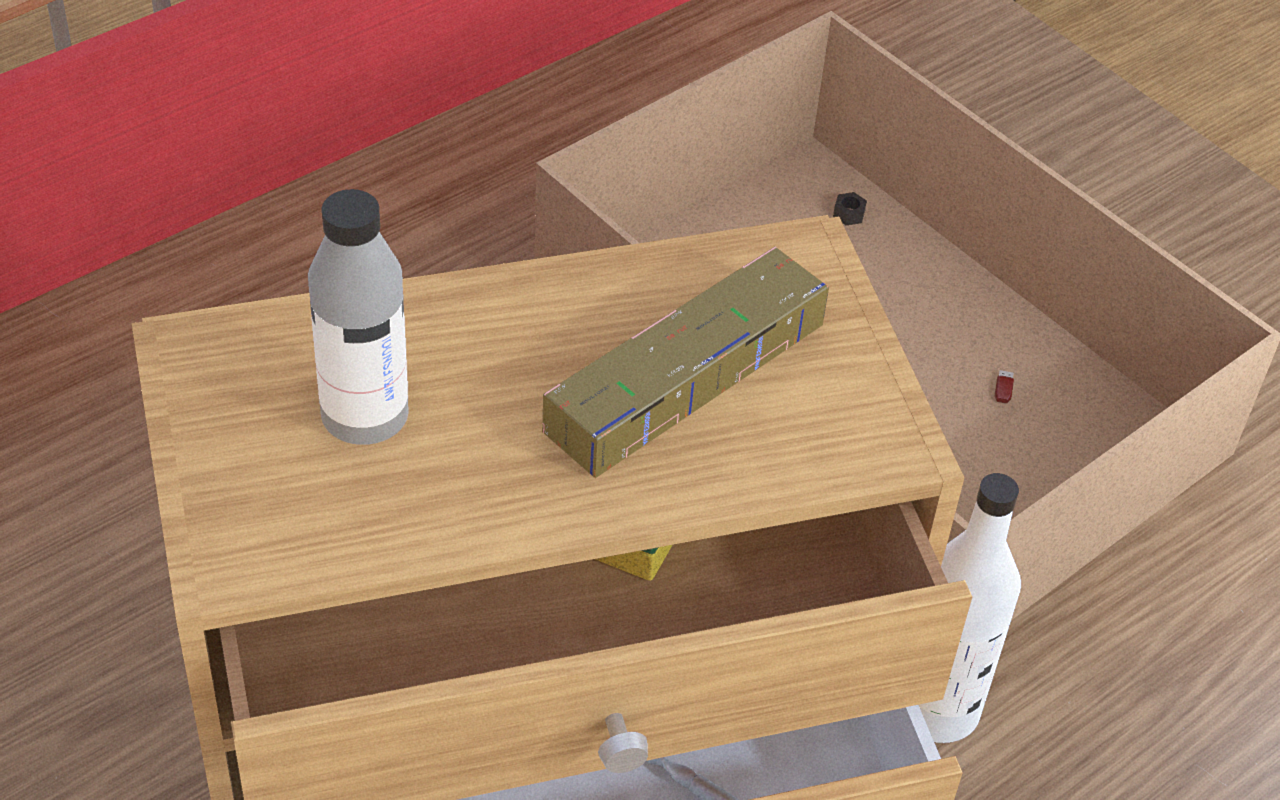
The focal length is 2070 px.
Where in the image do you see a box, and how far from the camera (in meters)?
(683, 361), 1.194 meters

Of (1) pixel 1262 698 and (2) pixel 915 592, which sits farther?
(1) pixel 1262 698

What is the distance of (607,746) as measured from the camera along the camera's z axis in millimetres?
1126

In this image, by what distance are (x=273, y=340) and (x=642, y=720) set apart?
1.039 feet

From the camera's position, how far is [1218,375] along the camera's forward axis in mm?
1872

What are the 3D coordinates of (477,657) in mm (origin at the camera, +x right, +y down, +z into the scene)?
(-97, 153, 1232)

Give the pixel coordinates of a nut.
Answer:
(850, 203)

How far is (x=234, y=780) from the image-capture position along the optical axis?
4.292 ft

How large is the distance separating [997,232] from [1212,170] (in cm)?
33.1

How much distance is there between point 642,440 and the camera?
3.901 feet

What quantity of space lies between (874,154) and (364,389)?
1198 mm

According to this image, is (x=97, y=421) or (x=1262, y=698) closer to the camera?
(x=1262, y=698)

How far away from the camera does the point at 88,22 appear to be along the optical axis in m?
3.698

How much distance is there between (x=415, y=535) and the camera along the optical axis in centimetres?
114.3

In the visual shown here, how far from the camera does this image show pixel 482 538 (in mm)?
1144

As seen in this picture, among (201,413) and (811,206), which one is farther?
(811,206)

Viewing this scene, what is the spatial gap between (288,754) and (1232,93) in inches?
118.76

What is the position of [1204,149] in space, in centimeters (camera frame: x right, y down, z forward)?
(63.8, -28.3, 234.3)

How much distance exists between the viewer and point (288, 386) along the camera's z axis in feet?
3.974
